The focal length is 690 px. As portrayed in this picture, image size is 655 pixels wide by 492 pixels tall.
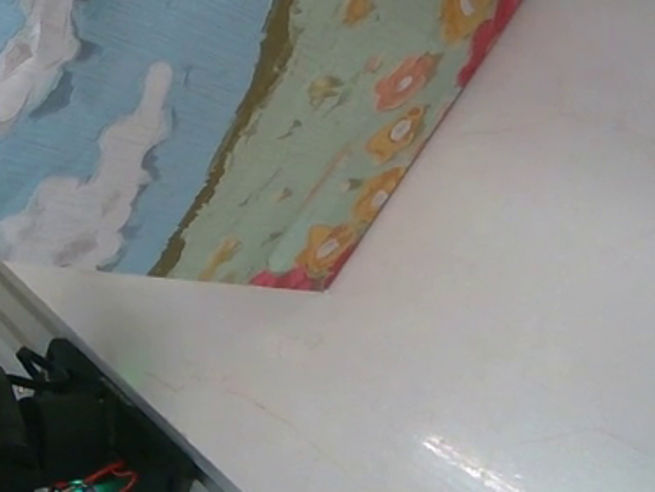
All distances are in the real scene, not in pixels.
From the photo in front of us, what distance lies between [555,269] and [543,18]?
124mm

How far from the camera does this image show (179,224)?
0.940 feet

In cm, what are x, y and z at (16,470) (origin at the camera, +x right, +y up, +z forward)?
(-19.2, -13.8, 43.3)

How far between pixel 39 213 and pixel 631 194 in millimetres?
243

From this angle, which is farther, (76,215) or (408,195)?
(408,195)

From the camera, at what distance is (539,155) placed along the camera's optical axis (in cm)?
33.1

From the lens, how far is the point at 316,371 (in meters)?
0.408

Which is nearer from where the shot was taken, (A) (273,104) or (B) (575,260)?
(A) (273,104)

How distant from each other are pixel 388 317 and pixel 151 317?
21.1cm

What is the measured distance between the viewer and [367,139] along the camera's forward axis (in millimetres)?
330

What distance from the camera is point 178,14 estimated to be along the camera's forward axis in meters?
0.217

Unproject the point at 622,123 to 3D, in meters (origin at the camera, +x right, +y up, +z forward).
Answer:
(0.133, 0.055, 0.307)

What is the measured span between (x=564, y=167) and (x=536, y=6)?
0.085 meters

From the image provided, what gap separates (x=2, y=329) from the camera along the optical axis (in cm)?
65.5

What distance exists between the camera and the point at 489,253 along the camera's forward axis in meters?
0.344

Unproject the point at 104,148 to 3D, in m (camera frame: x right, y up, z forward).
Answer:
(-0.077, 0.034, 0.235)

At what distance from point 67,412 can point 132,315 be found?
0.084m

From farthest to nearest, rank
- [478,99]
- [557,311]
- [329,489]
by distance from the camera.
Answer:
1. [329,489]
2. [478,99]
3. [557,311]

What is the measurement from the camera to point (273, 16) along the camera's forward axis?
24.0 cm

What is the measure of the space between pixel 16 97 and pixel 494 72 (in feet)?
0.779

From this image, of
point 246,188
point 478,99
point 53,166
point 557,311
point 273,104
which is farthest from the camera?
point 478,99

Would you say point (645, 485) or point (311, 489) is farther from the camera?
point (311, 489)

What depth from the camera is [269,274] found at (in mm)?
358
